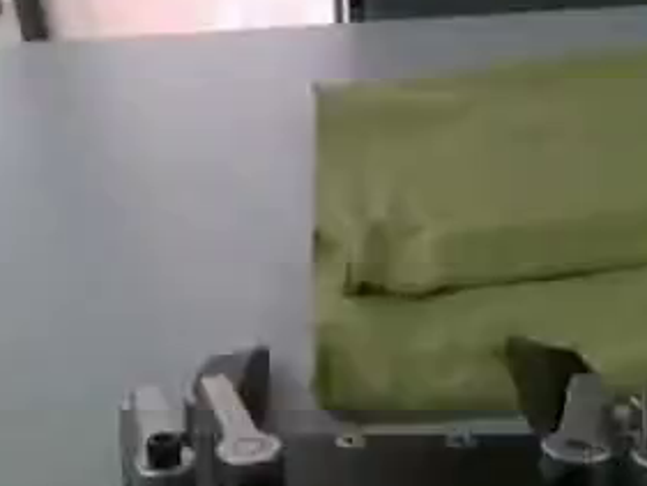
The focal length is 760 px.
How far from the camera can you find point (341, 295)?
0.262m

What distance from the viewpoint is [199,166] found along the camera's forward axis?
0.360 metres

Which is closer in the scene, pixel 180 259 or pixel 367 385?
pixel 367 385

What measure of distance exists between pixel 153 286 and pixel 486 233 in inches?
4.89

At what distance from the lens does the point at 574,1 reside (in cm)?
141.6

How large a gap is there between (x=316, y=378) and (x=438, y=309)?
5.1 centimetres

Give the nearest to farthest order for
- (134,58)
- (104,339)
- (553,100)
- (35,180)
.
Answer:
(104,339) < (35,180) < (553,100) < (134,58)

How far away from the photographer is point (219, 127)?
1.313 ft

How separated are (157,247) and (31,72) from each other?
0.867ft

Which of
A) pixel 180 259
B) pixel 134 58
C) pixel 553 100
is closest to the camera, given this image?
pixel 180 259

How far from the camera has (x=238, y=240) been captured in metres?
0.302

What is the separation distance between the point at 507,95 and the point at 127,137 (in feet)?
0.672

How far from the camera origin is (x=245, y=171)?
0.355 m

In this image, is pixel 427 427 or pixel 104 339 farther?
pixel 104 339

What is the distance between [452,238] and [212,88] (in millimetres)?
226

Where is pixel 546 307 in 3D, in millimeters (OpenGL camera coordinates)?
(74, -21, -250)

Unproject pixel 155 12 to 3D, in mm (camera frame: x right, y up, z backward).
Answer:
(-378, 520, -1687)

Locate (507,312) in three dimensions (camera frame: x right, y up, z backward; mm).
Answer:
(61, -22, -250)

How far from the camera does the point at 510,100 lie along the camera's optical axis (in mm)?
404

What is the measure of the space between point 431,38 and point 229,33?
0.495 ft

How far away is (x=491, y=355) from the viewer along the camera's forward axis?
0.758ft

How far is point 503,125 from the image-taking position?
0.376 metres

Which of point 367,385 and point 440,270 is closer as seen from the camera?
point 367,385
